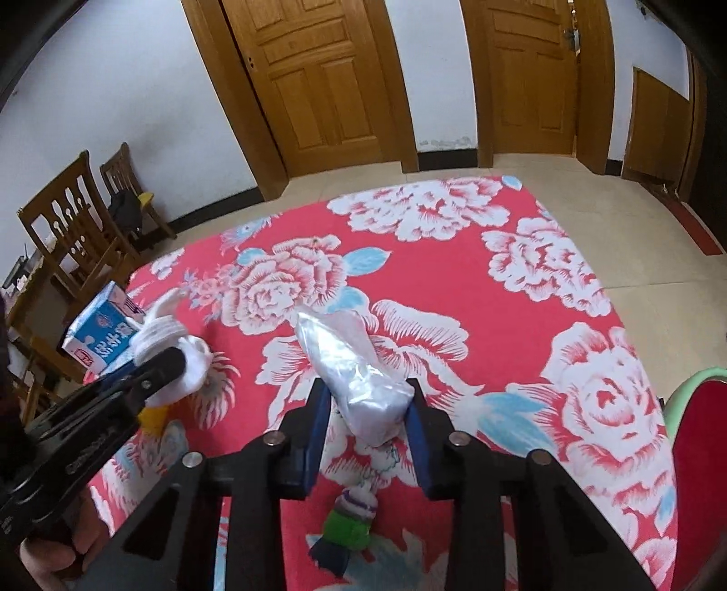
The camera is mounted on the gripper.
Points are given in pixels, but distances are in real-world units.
Input: The spot at pixel (342, 501) and the spot at pixel (293, 82): distance?
Output: 188.9 cm
Input: Figure out the depth difference between the spot at pixel (261, 401) and the closer spot at pixel (570, 492)
Output: 11.5 cm
Input: From the camera's point of view, is the spot at pixel (336, 234) more than 32 cm away?
Output: No
Input: Depth to the spot at pixel (395, 212), please.
Output: 25.4 cm
Input: How much farther from the camera is the spot at pixel (293, 82) than the spot at pixel (351, 488)?
Output: 108.5 cm
Input: How far is the spot at pixel (342, 501) from where the picture was taken?
Output: 10.3 cm
Input: Report the point-to-point distance between the spot at pixel (261, 401) and the spot at pixel (336, 234).
Output: 16.2 cm
